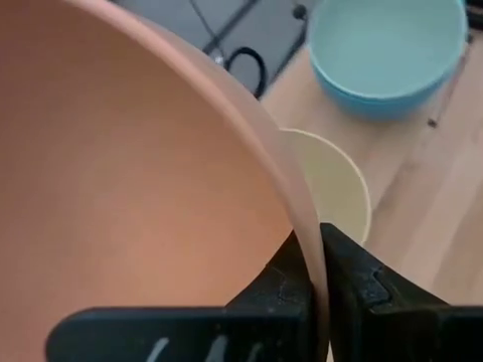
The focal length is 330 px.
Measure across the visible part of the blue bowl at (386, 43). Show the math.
Real span ≈ 13.8 cm
Edge pixels: (311, 59), (458, 59)
Span in the image = 458 - 311 = 147 px
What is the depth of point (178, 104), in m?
0.11
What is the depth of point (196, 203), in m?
0.13
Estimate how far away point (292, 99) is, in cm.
41.9
